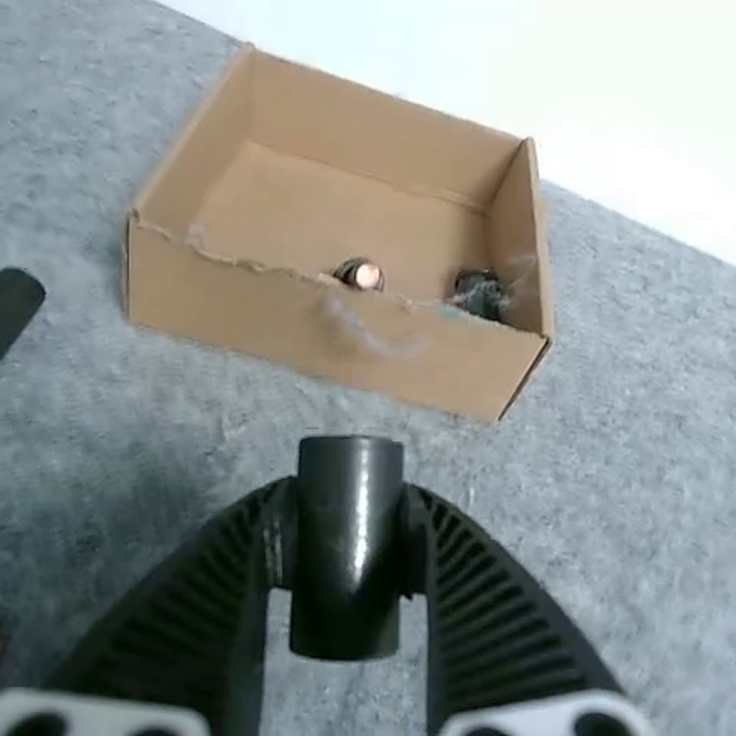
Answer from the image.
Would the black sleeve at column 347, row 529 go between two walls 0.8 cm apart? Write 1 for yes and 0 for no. 0
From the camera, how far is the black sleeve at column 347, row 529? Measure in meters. 0.118 m.
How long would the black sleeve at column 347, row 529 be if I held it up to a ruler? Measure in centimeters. 3.7 cm.
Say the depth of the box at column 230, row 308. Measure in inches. 9.6 in.
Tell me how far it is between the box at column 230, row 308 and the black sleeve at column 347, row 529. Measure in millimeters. 143 mm.
